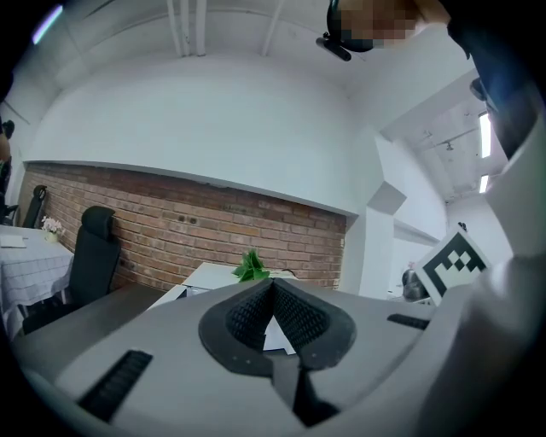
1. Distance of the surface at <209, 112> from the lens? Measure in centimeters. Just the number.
62.6
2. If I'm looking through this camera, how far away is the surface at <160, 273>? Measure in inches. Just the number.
21.7
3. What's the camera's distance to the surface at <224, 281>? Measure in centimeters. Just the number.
38.1
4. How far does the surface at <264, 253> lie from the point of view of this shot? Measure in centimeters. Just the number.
73.8
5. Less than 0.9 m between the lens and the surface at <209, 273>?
Yes.
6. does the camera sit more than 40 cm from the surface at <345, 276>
Yes.
